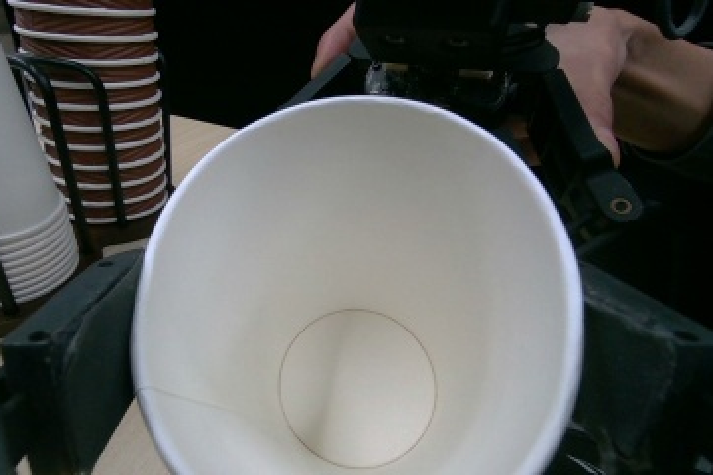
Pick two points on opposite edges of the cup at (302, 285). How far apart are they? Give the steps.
Actual span: about 7.4 cm
Opposite edges: (139, 285), (581, 285)
Apparent span = 581 - 139 = 442 px
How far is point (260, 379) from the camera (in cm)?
11.0
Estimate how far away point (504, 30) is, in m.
0.13
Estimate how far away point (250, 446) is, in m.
0.09
